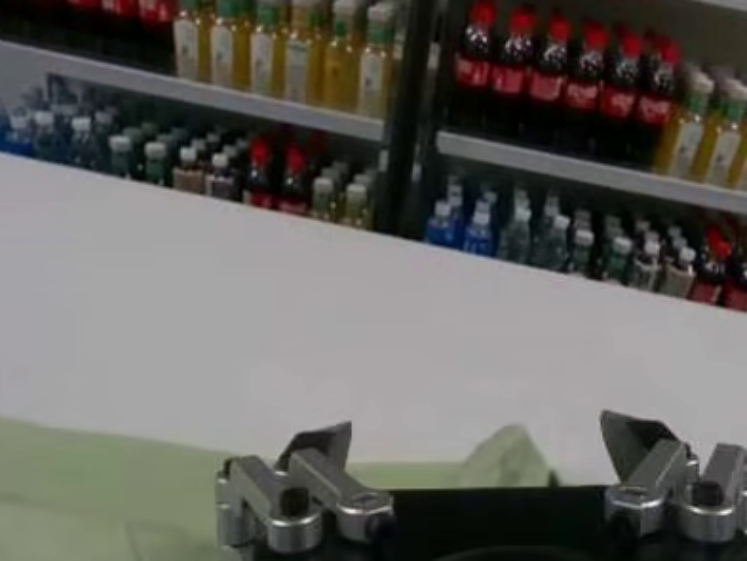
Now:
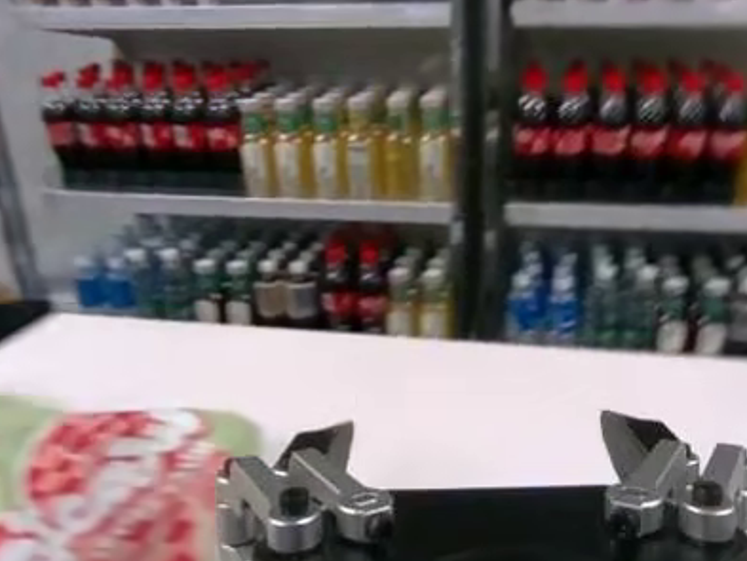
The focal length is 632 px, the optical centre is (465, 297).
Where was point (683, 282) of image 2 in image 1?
[592, 235]
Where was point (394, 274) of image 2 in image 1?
[318, 183]
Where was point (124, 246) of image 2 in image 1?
[31, 107]
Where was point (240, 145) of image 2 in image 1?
[173, 21]
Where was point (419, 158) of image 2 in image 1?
[358, 69]
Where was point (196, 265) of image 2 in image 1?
[111, 140]
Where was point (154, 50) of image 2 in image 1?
out of view
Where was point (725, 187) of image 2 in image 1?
[645, 151]
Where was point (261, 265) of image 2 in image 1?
[181, 152]
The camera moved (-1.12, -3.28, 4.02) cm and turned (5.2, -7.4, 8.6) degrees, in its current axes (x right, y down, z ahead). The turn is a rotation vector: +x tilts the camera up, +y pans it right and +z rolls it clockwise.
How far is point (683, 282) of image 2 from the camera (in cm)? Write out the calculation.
Match in image 1: (592, 235)
Lens distortion: small
Without the rotation = (592, 235) rotated by (-5.2, 7.4, -8.6) degrees = (671, 266)
Shift in y = 266 - 282 = -16 px
Pixels from centre = 266 - 297 = -31 px
Depth = (focal length * move down - pixels from centre * move ahead) / shift = (632 * (-3.28) - (-31) * 4.02) / (-16) = (-2072.96 - (-124.62)) / (-16) = -1948.34 / (-16) = 121.8 cm
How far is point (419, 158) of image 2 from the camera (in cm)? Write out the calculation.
Match in image 1: (358, 69)
Lens distortion: small
Without the rotation = (358, 69) rotated by (-5.2, 7.4, -8.6) degrees = (415, 146)
Shift in y = 146 - 158 = -12 px
Pixels from centre = 146 - 297 = -151 px
Depth = (focal length * move down - pixels from centre * move ahead) / shift = (632 * (-3.28) - (-151) * 4.02) / (-12) = (-2072.96 - (-607.02)) / (-12) = -1465.94 / (-12) = 122.2 cm
